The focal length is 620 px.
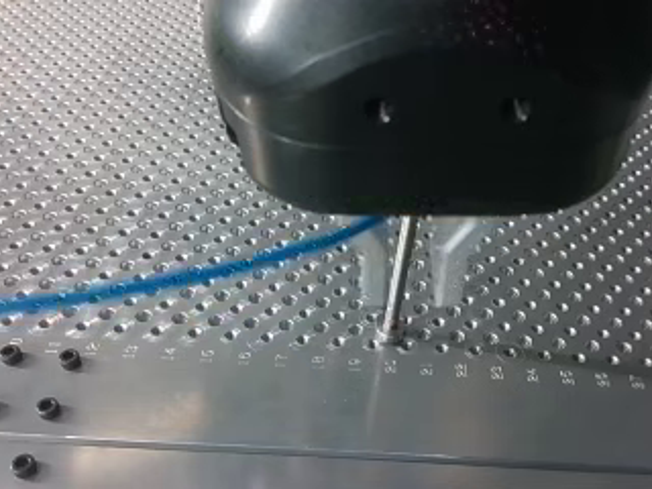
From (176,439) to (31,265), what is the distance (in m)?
0.155

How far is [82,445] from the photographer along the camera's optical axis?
0.296 meters

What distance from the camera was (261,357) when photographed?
1.108 ft

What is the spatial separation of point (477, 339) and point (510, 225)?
11.7 centimetres

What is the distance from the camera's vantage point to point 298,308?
0.367m

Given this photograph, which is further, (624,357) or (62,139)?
(62,139)

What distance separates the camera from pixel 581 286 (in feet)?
1.302

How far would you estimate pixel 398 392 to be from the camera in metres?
0.325

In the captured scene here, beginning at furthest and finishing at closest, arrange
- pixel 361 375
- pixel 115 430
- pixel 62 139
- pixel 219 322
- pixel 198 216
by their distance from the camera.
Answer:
pixel 62 139
pixel 198 216
pixel 219 322
pixel 361 375
pixel 115 430

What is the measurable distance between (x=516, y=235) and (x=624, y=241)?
79 millimetres

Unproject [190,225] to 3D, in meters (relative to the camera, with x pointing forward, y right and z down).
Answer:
(0.418, -0.089, -0.013)

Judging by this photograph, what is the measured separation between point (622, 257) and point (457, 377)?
0.559 feet

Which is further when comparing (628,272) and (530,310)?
(628,272)

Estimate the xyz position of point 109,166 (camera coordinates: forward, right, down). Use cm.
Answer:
(46.5, -15.7, -5.7)

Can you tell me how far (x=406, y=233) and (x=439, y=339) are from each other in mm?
82

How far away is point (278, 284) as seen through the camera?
15.03 inches

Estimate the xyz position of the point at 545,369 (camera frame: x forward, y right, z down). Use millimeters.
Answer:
(341, 123, 71)

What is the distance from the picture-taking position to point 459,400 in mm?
323

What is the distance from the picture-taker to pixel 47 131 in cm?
49.3

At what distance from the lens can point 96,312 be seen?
356 mm

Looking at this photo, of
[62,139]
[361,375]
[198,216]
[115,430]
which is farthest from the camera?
[62,139]

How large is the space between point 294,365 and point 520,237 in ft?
0.632
